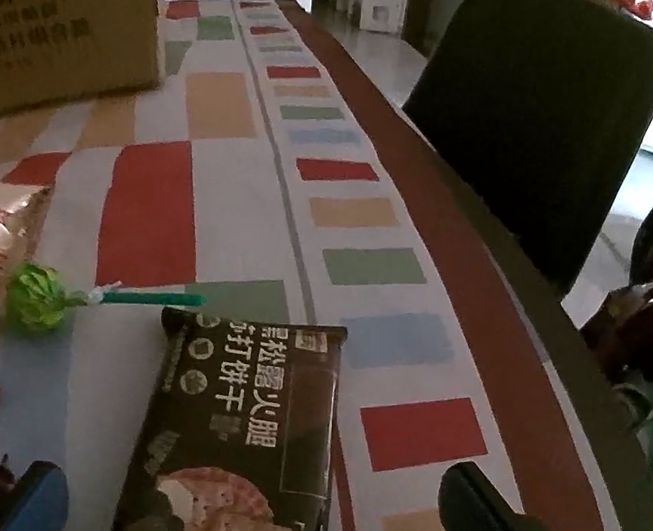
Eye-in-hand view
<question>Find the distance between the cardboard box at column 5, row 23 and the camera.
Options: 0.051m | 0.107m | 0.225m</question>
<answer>0.225m</answer>
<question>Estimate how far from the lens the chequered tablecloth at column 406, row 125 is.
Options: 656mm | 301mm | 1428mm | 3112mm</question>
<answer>301mm</answer>
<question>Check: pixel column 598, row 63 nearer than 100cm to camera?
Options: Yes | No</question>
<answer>Yes</answer>
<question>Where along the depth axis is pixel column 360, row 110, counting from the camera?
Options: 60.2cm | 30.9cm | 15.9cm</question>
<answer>30.9cm</answer>
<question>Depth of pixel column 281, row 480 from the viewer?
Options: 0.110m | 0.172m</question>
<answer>0.110m</answer>
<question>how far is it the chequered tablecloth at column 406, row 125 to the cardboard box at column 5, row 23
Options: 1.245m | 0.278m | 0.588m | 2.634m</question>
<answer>0.278m</answer>
